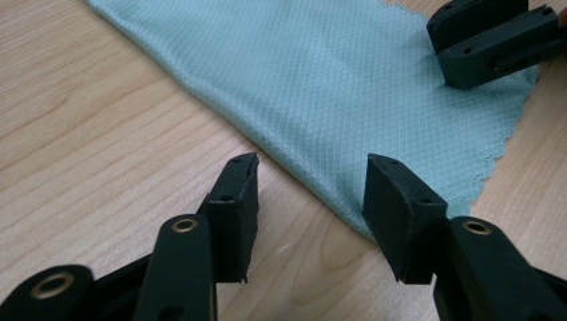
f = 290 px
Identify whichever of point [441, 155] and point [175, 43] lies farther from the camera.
point [175, 43]
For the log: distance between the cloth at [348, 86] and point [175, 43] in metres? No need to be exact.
0.09m
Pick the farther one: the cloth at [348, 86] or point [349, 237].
the cloth at [348, 86]
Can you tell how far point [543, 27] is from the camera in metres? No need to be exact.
0.11m
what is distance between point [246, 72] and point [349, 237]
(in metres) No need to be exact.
0.09m
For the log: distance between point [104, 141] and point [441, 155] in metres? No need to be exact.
0.14m
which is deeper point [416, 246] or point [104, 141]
point [104, 141]
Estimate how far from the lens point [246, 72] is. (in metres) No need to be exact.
0.14m
